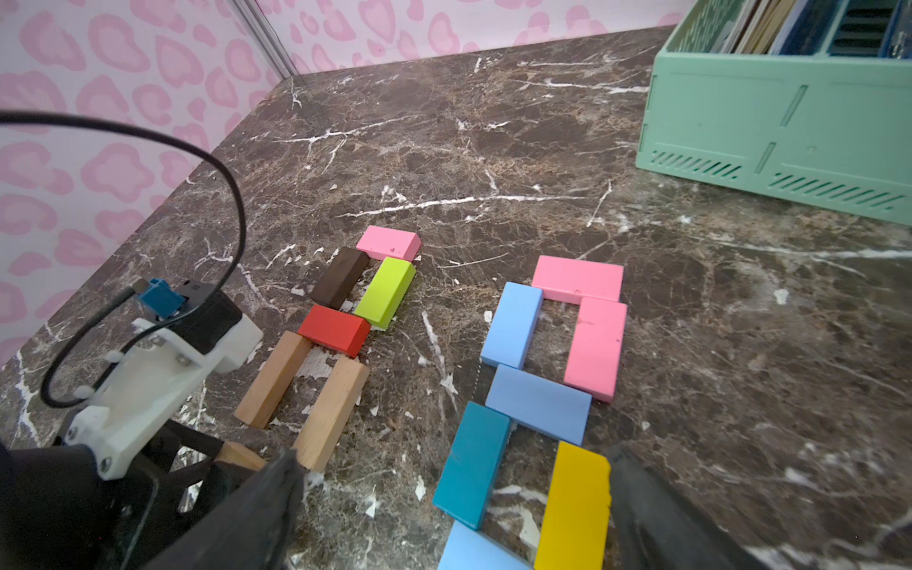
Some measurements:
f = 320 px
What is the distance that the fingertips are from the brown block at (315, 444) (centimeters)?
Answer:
I estimate 17.8cm.
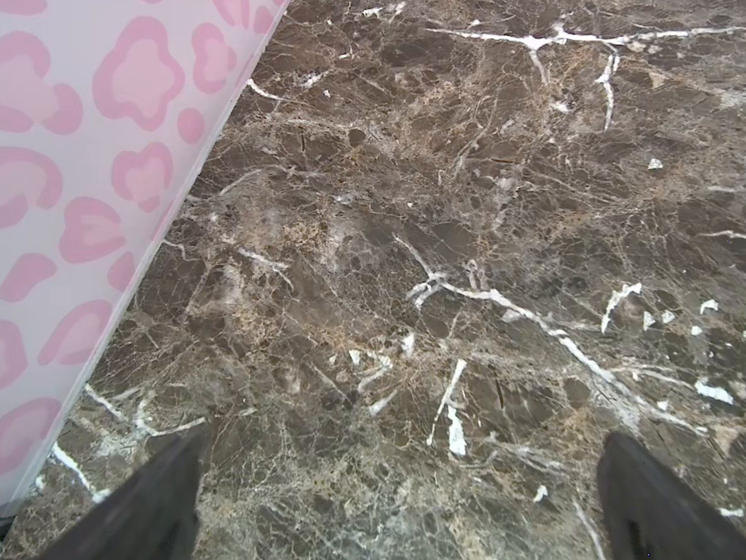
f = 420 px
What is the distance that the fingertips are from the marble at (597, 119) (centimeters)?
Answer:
I estimate 32.0cm.
